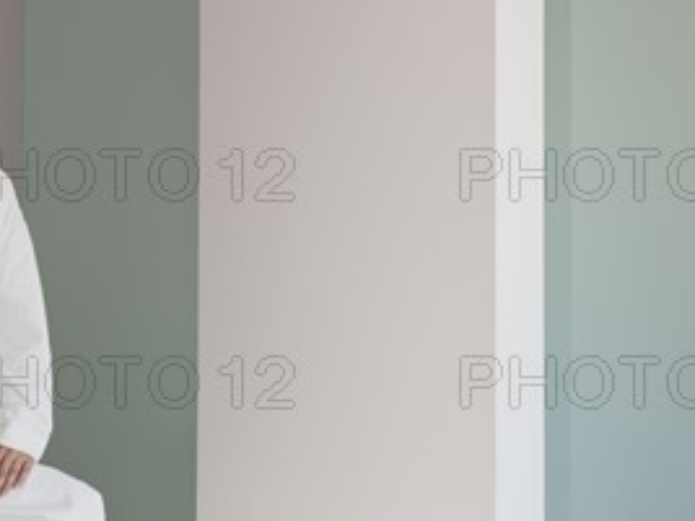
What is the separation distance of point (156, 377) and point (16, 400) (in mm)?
1127

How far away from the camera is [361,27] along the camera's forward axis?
306cm

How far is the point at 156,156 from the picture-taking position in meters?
3.57

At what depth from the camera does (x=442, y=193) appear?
2890 millimetres

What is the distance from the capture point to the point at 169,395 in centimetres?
352

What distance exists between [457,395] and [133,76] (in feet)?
4.31

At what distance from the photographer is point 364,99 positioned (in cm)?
305

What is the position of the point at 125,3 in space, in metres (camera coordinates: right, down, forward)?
(-0.57, -0.66, 3.66)

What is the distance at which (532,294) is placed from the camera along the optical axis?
9.45 feet

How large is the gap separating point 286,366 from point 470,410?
514 millimetres

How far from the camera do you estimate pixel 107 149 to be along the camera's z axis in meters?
3.69

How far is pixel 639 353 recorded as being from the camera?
3.13 meters

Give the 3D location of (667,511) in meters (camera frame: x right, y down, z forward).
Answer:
(0.69, 0.55, 3.23)

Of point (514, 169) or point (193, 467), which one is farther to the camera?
point (193, 467)

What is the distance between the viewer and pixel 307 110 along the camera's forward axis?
3155 millimetres

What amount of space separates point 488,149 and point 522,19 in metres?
0.27

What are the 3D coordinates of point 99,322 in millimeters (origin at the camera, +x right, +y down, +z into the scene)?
(-639, 162, 3681)

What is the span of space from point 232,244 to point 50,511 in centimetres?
100

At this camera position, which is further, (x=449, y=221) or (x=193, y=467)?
(x=193, y=467)

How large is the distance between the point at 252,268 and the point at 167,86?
0.59m
